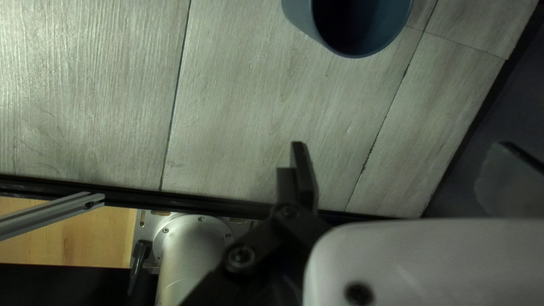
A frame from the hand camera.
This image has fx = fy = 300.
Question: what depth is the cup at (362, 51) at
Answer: Relative to the camera, the cup at (362, 51) sits at a depth of 26.5 centimetres.

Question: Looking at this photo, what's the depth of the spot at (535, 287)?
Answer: The distance from the camera to the spot at (535, 287) is 6.6 centimetres.

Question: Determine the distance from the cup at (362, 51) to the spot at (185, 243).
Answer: The distance from the cup at (362, 51) to the spot at (185, 243) is 32.8 centimetres.

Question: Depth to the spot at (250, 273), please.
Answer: Measured from the camera, the spot at (250, 273) is 9.4 centimetres away.

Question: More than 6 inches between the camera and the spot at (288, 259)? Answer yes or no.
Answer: No

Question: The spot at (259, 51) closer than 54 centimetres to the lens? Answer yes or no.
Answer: Yes

